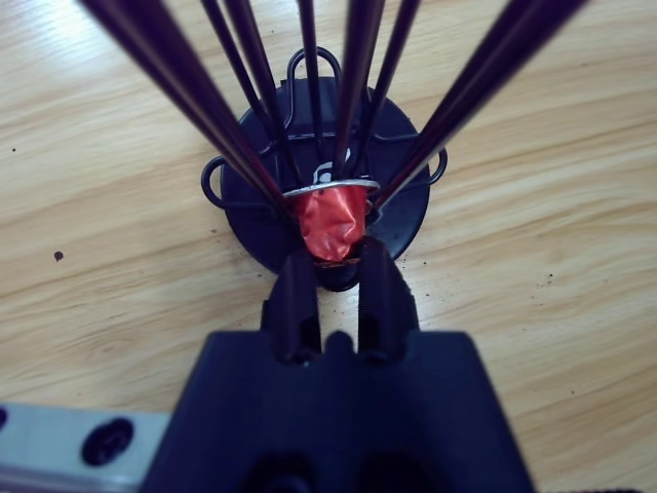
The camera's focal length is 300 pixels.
(1) does the camera sit more than 3 in from the red capsule near (x=331, y=220)
Yes or no?
Solution: Yes.
(2) Find the distance between the spot at pixel (x=613, y=263) and the camera. (in inches) No need to be exact. Number only.
Solution: 7
(3) Estimate how far from the lens the spot at pixel (x=262, y=123) is. (in inches) No need to be exact. Number only.
Solution: 6
(4) From where this photo was taken, how far away is the spot at pixel (x=549, y=47)? (in inches) No need to be exact. Number only.
Solution: 7
(5) In the actual world, the spot at pixel (x=613, y=263) is how far from the red capsule near (x=331, y=220)? (in inches) No need to be exact. Number only.
Solution: 7
